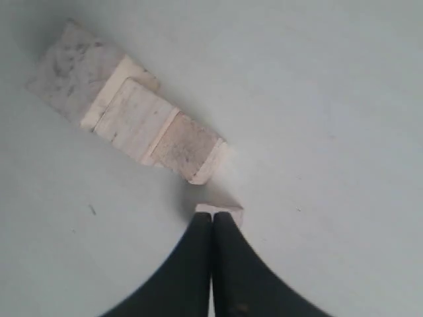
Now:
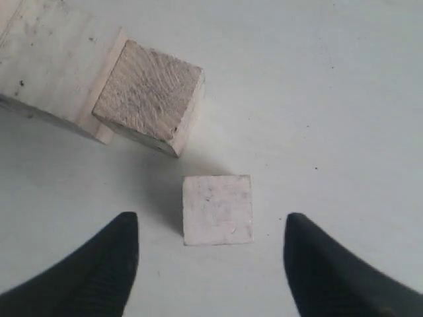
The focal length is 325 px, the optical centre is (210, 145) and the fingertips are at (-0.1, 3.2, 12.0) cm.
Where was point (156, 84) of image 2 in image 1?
[189, 144]
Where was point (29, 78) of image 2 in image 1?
[119, 132]
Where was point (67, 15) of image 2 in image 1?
[145, 95]
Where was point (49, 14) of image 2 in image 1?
[136, 94]
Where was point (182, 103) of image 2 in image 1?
[202, 158]
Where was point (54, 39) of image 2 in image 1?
[136, 110]
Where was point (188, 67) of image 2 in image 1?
[210, 136]
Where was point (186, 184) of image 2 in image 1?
[197, 208]
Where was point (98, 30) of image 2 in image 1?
[161, 107]
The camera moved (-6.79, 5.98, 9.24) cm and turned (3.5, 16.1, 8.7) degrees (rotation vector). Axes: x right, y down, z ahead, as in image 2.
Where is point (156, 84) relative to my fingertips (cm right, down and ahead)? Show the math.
Match in image 1: (189, 144)
Lens distortion: small
Without the rotation = (189, 144) rotated by (-3.5, -16.1, -8.7) degrees = (95, 175)
Parallax in y = 175 − 84 = 91 px
Pixels from centre = 175 − 145 = 30 px
Depth = (focal length × move down − pixels from centre × move ahead) ÷ parallax = (325 × 5.98 − 30 × 9.24) ÷ 91 = (1943.5 − 277.2) ÷ 91 = 1666.3 ÷ 91 = 18.3 cm
Right of the camera = (x − centre x) × depth ÷ focal length = (156 − 210) × 18.3 ÷ 325 = -3.0 cm
Down from the camera = (y − centre y) × depth ÷ focal length = (84 − 145) × 18.3 ÷ 325 = -3.4 cm
From the fingertips = (right, down, depth) − fingertips = (-3.0, -3.4, 18.3) − (-0.1, 3.2, 12.0) = (-2.9, -6.6, 6.3) cm
Between the fingers? no
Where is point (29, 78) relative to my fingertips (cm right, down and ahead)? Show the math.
Match in image 1: (119, 132)
Lens distortion: small
Without the rotation = (119, 132) rotated by (-3.5, -16.1, -8.7) degrees = (10, 175)
Parallax in y = 175 − 78 = 97 px
Pixels from centre = 175 − 145 = 30 px
Depth = (focal length × move down − pixels from centre × move ahead) ÷ parallax = (325 × 5.98 − 30 × 9.24) ÷ 97 = (1943.5 − 277.2) ÷ 97 = 1666.3 ÷ 97 = 17.2 cm
Right of the camera = (x − centre x) × depth ÷ focal length = (29 − 210) × 17.2 ÷ 325 = -9.6 cm
Down from the camera = (y − centre y) × depth ÷ focal length = (78 − 145) × 17.2 ÷ 325 = -3.5 cm
From the fingertips = (right, down, depth) − fingertips = (-9.6, -3.5, 17.2) − (-0.1, 3.2, 12.0) = (-9.5, -6.7, 5.2) cm
Between the fingers? no
